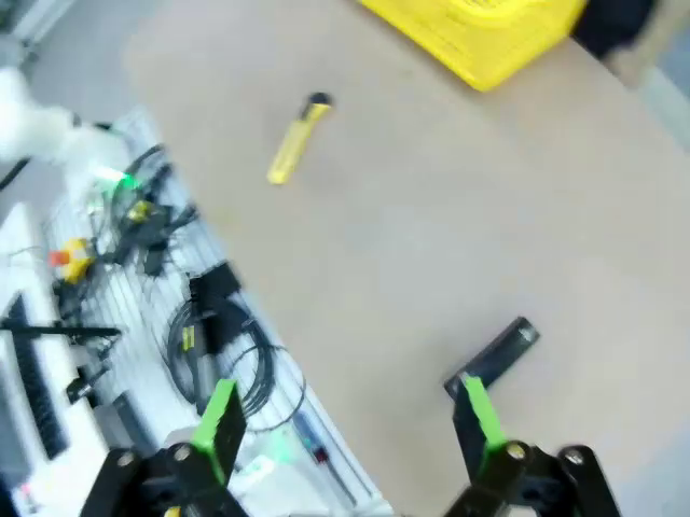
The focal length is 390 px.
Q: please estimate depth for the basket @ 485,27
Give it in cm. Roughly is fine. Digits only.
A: 28
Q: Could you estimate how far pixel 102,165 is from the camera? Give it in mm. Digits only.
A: 719
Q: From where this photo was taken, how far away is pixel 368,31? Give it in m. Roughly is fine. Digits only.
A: 0.51
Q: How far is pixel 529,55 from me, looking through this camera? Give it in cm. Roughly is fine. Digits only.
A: 41
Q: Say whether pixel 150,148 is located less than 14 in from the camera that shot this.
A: no
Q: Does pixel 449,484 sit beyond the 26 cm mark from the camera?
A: yes
